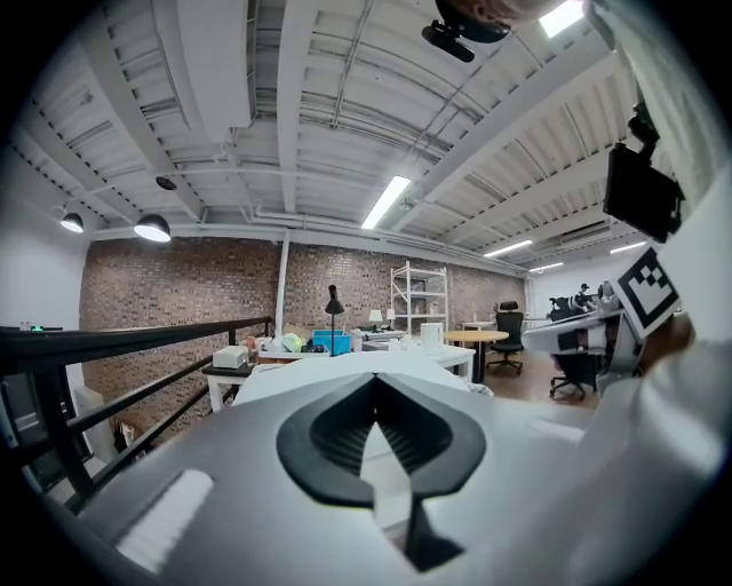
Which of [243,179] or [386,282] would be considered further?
[386,282]

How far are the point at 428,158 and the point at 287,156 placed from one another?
1710 mm

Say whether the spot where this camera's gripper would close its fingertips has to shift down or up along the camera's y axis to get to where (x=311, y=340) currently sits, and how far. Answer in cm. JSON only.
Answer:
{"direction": "down", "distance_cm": 34.7}

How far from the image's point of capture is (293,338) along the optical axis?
2.967 feet

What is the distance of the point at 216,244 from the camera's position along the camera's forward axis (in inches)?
100.02

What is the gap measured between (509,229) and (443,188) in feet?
9.10

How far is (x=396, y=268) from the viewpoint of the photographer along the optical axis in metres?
3.75

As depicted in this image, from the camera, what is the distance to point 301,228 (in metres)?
3.12

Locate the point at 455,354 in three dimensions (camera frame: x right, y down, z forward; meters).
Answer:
(0.631, 0.488, 1.175)

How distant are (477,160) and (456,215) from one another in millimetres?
1136

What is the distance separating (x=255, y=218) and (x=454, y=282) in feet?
15.21

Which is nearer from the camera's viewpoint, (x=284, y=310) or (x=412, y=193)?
(x=412, y=193)

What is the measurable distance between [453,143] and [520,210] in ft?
5.66

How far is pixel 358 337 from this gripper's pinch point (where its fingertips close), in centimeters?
131.4

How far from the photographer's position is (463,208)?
2898 mm

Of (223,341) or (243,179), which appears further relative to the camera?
(223,341)

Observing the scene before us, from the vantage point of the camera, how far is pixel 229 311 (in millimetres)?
2493

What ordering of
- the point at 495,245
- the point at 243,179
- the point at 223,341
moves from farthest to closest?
the point at 495,245
the point at 223,341
the point at 243,179

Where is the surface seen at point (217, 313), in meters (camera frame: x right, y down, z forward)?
(-2.667, 0.416, 2.413)

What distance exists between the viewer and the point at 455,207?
2.89m

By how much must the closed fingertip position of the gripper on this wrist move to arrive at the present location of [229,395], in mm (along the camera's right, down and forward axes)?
(-1127, 786, 897)

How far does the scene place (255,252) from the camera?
9.167 ft

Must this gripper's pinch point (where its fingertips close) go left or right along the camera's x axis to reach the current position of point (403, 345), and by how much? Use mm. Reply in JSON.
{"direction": "right", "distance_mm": 244}

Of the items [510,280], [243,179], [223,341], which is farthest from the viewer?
[510,280]

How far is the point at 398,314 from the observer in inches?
139.86

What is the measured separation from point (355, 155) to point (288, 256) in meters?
2.07

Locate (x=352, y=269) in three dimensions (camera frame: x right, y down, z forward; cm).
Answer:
(-36.8, -39.0, 339.9)
